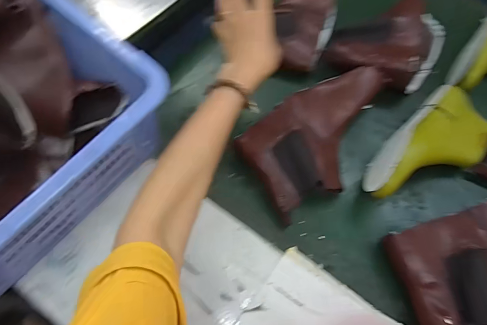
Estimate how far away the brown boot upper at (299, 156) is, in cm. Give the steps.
Opposite edges: (247, 165), (383, 78)
Actual span ≈ 26.5 cm
Span in pixels = √((383 − 247)² + (165 − 78)²) = 161 px
Focal length ≈ 330 px
Depth = focal length × actual span / span in pixels = 330 × 26.5 / 161 = 54.3 cm
